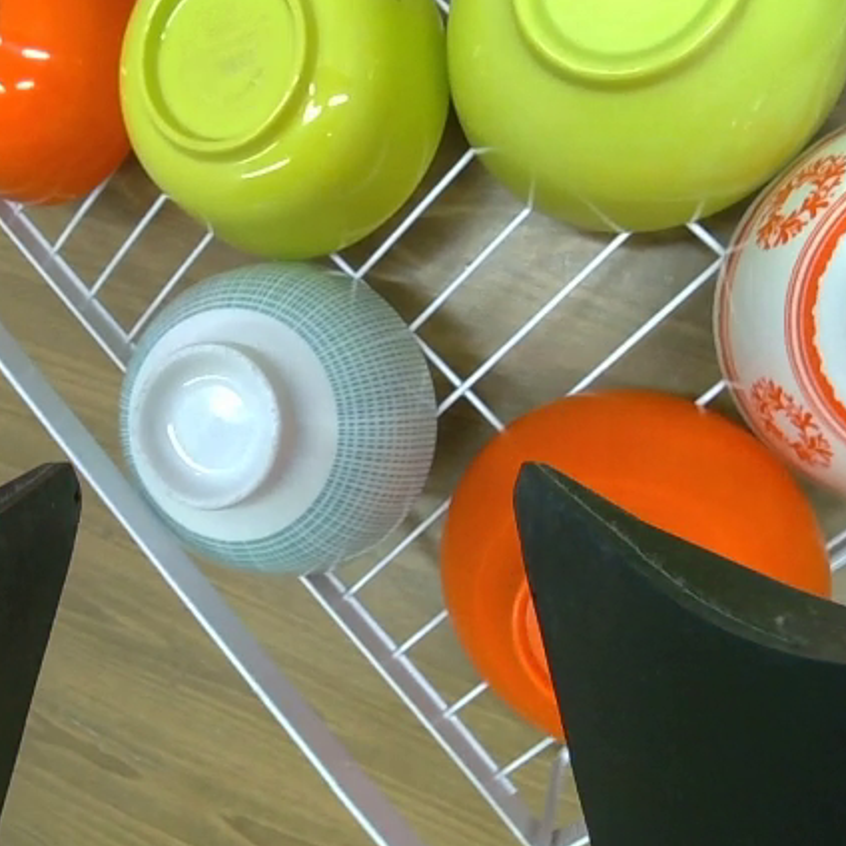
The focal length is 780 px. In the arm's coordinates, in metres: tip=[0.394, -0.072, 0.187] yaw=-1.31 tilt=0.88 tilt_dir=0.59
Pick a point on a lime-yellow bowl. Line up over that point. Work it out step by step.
Lime-yellow bowl: at (651, 52)
Going straight down, the gripper lands at: (432, 426)
Gap right in the picture ≈ 0.062 m
Gap up in the picture ≈ 0.094 m
Picture right, in the arm's axes = (cos(yaw), sin(yaw)) = (cos(-1.31), sin(-1.31)) = (0.258, -0.966)
Picture up, in the arm's axes = (-sin(yaw), cos(yaw)) = (0.966, 0.258)
Move = gap right × picture right + gap up × picture up = 0.062 × (0.258, -0.966) + 0.094 × (0.966, 0.258) = (0.107, -0.036) m
Goal = tip + move = (0.394, -0.072) + (0.107, -0.036) = (0.501, -0.108) m
Distance to move = √(0.107² + (-0.036)²) = 0.113 m
Lined up before moving (within 0.02 m)? 0.113 ≥ 0.02, so no
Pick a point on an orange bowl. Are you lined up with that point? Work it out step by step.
Orange bowl: at (665, 457)
Going straight down, the gripper lands at: (432, 426)
Gap right in the picture ≈ 0.067 m
Gap up in the picture ≈ -0.003 m
Picture right, in the arm's axes = (cos(yaw), sin(yaw)) = (cos(-1.31), sin(-1.31)) = (0.258, -0.966)
Picture up, in the arm's axes = (-sin(yaw), cos(yaw)) = (0.966, 0.258)
Move = gap right × picture right + gap up × picture up = 0.067 × (0.258, -0.966) + (-0.003) × (0.966, 0.258) = (0.014, -0.065) m
Goal = tip + move = (0.394, -0.072) + (0.014, -0.065) = (0.408, -0.137) m
Distance to move = √(0.014² + (-0.065)²) = 0.066 m
Lined up (within 0.02 m)? 0.066 ≥ 0.02, so no
